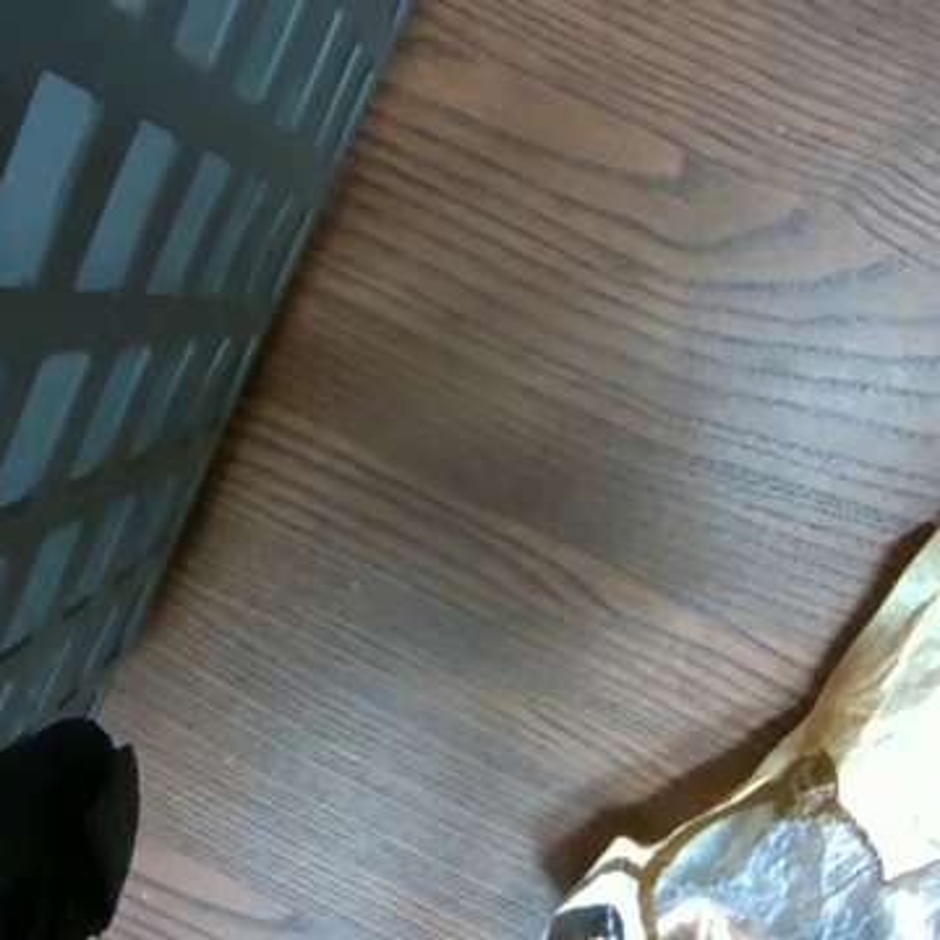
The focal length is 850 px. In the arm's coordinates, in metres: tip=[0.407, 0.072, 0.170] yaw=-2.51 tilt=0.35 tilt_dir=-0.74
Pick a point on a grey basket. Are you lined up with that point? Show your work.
Grey basket: at (9, 181)
Going straight down, the gripper lands at: (561, 514)
Gap right in the picture ≈ -0.058 m
Gap up in the picture ≈ 0.066 m
Picture right, in the arm's axes = (cos(yaw), sin(yaw)) = (cos(-2.51), sin(-2.51)) = (-0.807, -0.590)
Picture up, in the arm's axes = (-sin(yaw), cos(yaw)) = (0.590, -0.807)
Move = gap right × picture right + gap up × picture up = -0.058 × (-0.807, -0.590) + 0.066 × (0.590, -0.807) = (0.086, -0.019) m
Target = tip + move = (0.407, 0.072) + (0.086, -0.019) = (0.493, 0.053) m
Length of the move = √(0.086² + (-0.019)²) = 0.088 m
Lined up (within 0.02 m)? 0.088 ≥ 0.02, so no
